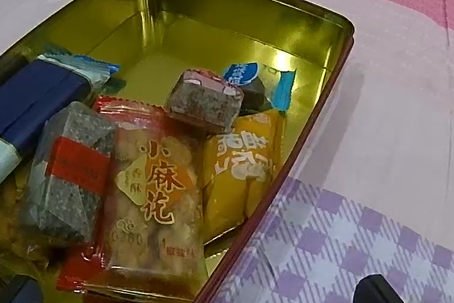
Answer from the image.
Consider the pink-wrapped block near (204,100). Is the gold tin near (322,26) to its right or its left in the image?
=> right
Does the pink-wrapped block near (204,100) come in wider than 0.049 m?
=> no
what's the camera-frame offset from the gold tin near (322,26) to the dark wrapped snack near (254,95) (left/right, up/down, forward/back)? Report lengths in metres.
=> 0.050 m left, 0.053 m down, 0.017 m back
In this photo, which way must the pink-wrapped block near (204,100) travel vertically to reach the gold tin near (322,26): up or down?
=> up
